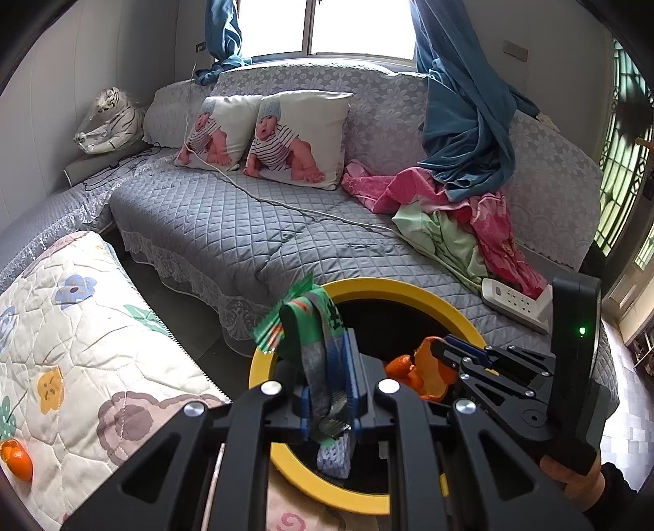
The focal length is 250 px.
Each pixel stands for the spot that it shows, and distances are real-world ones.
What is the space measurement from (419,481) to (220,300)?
58.8cm

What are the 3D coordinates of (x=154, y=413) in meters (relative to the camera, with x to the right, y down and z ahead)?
(-0.148, 0.116, 0.154)

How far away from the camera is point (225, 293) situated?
0.54 meters

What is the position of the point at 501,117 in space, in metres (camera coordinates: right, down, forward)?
(0.550, -0.508, 0.527)

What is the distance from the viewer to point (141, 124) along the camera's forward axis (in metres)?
1.24

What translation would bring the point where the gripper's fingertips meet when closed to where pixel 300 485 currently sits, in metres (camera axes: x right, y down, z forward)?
(-0.021, 0.127, 0.015)

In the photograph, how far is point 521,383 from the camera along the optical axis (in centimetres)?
14.8

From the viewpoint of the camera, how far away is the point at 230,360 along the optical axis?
0.76 m

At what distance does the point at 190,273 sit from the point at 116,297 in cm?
38.1

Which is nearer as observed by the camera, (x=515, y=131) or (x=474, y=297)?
(x=474, y=297)

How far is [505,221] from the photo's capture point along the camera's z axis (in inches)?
20.32

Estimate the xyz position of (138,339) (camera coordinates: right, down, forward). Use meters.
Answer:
(-0.214, 0.069, 0.220)

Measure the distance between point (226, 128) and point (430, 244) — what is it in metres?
0.91

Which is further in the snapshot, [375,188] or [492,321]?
[375,188]

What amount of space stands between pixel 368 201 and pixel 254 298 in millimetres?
439

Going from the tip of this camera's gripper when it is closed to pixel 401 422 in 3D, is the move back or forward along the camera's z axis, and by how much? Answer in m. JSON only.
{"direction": "back", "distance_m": 0.072}

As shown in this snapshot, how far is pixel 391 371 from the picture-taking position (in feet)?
0.74

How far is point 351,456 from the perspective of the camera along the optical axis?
0.931ft

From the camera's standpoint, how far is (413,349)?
1.085ft

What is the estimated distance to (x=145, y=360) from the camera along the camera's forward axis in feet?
0.66

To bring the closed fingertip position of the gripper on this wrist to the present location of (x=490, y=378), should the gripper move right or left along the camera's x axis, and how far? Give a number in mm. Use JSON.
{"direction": "right", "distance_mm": 113}

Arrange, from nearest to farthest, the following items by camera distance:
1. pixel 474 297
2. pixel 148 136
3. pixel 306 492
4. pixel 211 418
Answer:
1. pixel 211 418
2. pixel 306 492
3. pixel 474 297
4. pixel 148 136

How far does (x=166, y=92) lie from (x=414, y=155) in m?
1.78

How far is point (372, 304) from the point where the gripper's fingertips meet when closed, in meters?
0.20

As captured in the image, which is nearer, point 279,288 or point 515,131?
point 279,288

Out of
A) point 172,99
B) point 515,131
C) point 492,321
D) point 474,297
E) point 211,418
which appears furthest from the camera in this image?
point 172,99

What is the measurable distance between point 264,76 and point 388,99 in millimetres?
622
